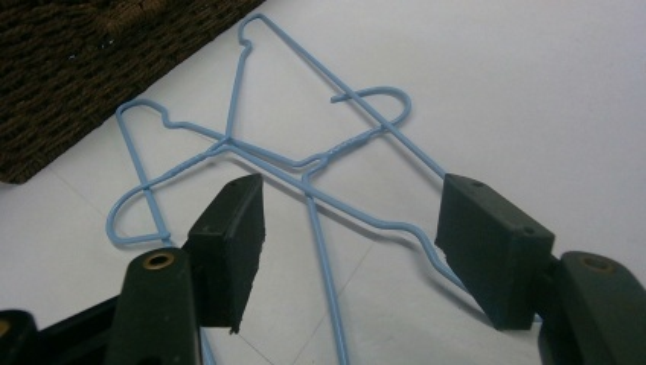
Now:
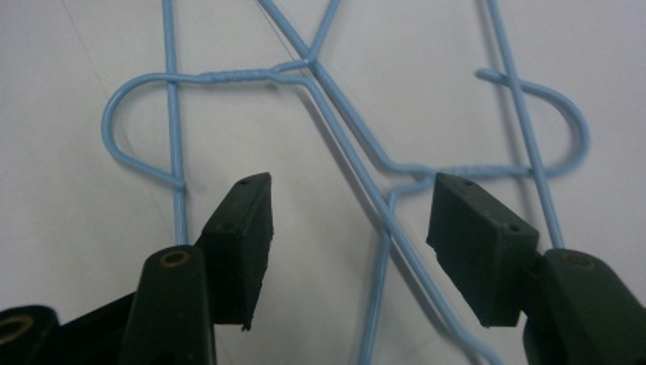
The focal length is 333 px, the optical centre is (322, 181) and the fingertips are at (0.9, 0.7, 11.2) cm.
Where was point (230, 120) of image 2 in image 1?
[190, 191]
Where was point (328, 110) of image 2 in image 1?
[250, 156]
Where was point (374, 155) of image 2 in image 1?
[287, 166]
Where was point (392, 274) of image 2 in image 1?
[328, 225]
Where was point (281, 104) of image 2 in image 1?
[220, 170]
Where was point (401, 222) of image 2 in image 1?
[317, 189]
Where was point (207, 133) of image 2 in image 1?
[177, 204]
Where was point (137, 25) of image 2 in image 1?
[117, 172]
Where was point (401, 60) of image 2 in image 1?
[284, 115]
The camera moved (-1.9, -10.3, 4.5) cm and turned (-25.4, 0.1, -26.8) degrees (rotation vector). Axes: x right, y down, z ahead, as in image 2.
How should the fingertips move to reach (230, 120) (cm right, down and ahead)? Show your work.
Match in image 1: (190, 191)
Lens distortion: small
With the camera's turn undone = (190, 191) rotated by (25.4, -0.1, 26.8) degrees = (220, -32)
Disparity in y = -32 − 120 = -152 px
Pixels from centre = -32 − 181 = -213 px
Depth = (focal length × move down − pixels from centre × move ahead) ÷ disparity = (333 × (-10.3) − (-213) × 4.5) ÷ (-152) = (-3429.9 − (-958.5)) ÷ (-152) = -2471.4 ÷ (-152) = 16.3 cm
Right of the camera = (x − centre x) × depth ÷ focal length = (230 − 322) × 16.3 ÷ 333 = -4.5 cm
Down from the camera = (y − centre y) × depth ÷ focal length = (120 − 181) × 16.3 ÷ 333 = -3.0 cm
From the fingertips = (right, down, depth) − fingertips = (-4.5, -3.0, 16.3) − (0.9, 0.7, 11.2) = (-5.4, -3.7, 5.1) cm
Would closing now pinch that exact spot? no
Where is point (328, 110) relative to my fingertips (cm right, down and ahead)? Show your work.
Match in image 1: (250, 156)
Lens distortion: small
With the camera's turn undone = (250, 156) rotated by (25.4, -0.1, 26.8) degrees = (298, -41)
Disparity in y = -41 − 110 = -151 px
Pixels from centre = -41 − 181 = -222 px
Depth = (focal length × move down − pixels from centre × move ahead) ÷ disparity = (333 × (-10.3) − (-222) × 4.5) ÷ (-151) = (-3429.9 − (-999)) ÷ (-151) = -2430.9 ÷ (-151) = 16.1 cm
Right of the camera = (x − centre x) × depth ÷ focal length = (328 − 322) × 16.1 ÷ 333 = 0.3 cm
Down from the camera = (y − centre y) × depth ÷ focal length = (110 − 181) × 16.1 ÷ 333 = -3.4 cm
From the fingertips = (right, down, depth) − fingertips = (0.3, -3.4, 16.1) − (0.9, 0.7, 11.2) = (-0.6, -4.1, 4.9) cm
Would closing now pinch that exact spot? no
